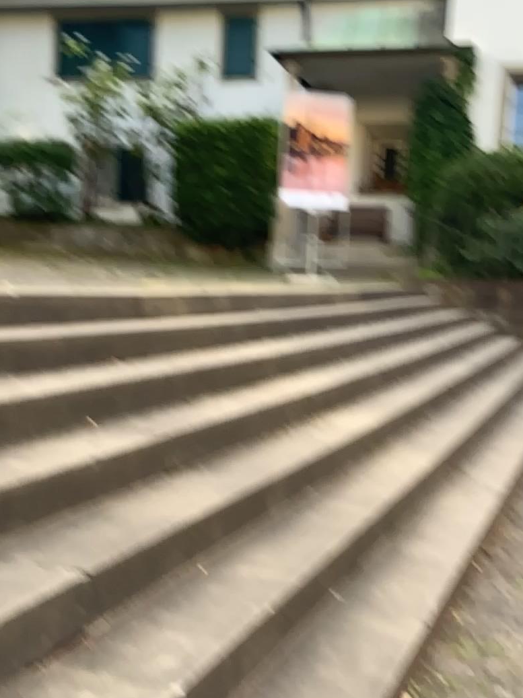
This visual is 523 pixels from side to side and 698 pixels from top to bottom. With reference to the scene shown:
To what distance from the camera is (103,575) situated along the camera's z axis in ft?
9.28

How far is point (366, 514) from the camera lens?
4.36 m

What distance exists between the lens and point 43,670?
228cm

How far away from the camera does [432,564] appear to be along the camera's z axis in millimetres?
4174

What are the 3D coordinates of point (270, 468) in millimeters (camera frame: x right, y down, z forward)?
(37, 488, 4385)

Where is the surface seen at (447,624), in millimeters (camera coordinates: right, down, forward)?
(662, 984, 3825)

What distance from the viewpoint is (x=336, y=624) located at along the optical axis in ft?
10.4

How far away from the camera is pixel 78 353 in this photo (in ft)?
15.1

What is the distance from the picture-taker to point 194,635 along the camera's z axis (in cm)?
281

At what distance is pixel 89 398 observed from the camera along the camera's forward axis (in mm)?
4062

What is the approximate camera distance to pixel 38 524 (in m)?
2.90
